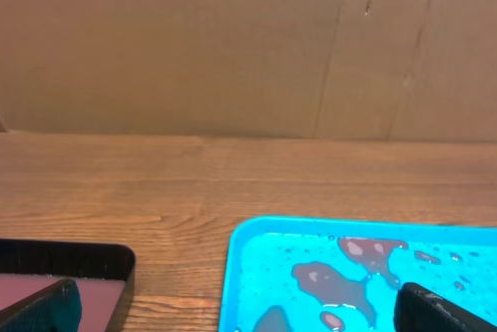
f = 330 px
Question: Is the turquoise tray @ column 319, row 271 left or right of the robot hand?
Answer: Right.

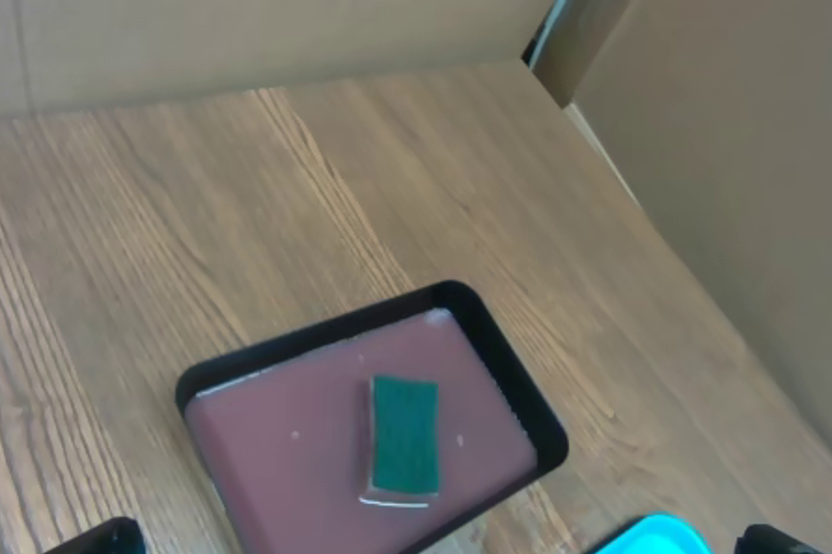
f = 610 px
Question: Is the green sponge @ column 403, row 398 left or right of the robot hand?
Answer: Left.

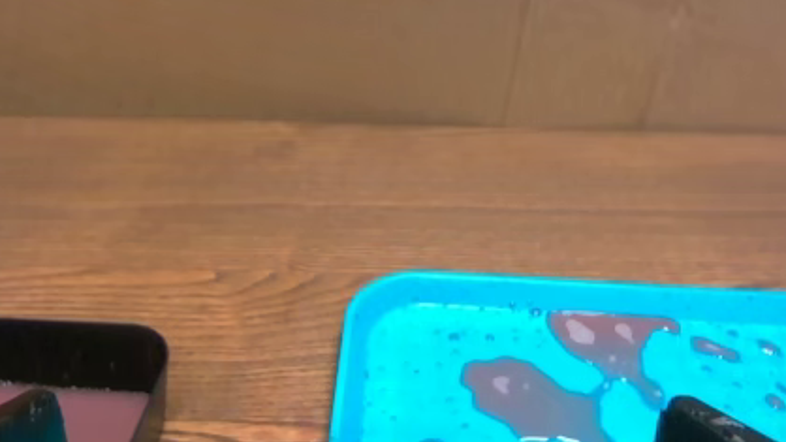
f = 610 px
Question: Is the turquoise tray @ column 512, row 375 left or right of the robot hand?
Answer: Right.

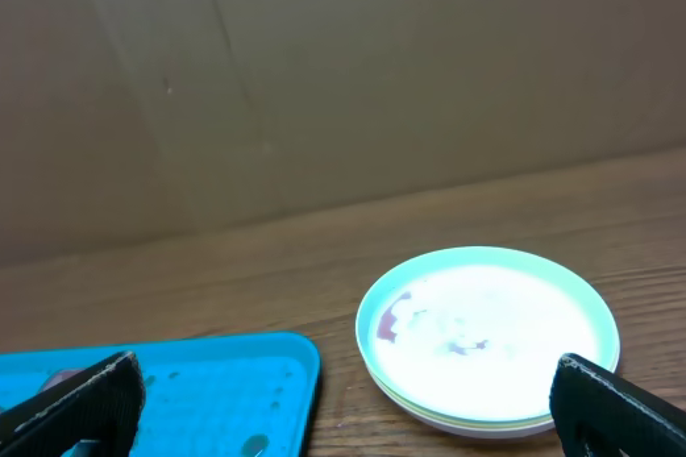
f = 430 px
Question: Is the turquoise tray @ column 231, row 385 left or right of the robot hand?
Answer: Left.

